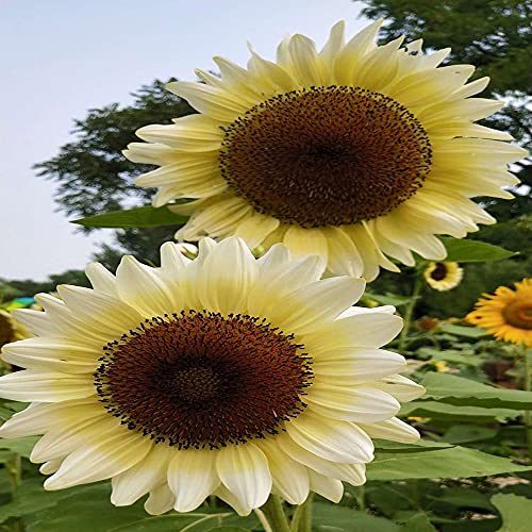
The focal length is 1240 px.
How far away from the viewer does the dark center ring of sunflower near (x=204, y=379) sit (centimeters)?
52.6 centimeters
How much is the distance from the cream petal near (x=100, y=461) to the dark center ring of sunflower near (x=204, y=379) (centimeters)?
5.5 centimeters
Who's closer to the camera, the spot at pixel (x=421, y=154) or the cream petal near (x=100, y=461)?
the cream petal near (x=100, y=461)
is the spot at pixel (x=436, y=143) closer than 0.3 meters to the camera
no
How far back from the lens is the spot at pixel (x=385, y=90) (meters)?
0.644 meters
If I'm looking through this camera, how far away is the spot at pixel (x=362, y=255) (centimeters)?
64.1 centimeters
